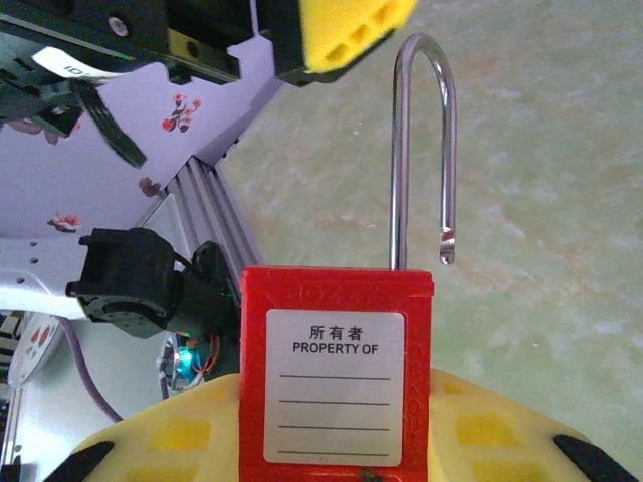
Figure out whether the point at (54, 460) or the red padlock seen at (337, 382) is nearer the camera. Answer: red padlock seen at (337, 382)
distance from camera to the point at (198, 209) in cm? Digits only. Answer: 56.8
Is the point at (56, 321) nearer to the point the photo was taken from than the point at (263, 362)? Yes or no? Answer: No
Camera distance of the point at (354, 402) in cm? Digits only. Answer: 7.5
Tell me how far into the scene the point at (553, 94) sits, measured from the camera. (Unit: cm) Digits only. Answer: 29.3
Is distance camera to the point at (366, 243) smaller than 80 centimeters? Yes or no? Answer: Yes
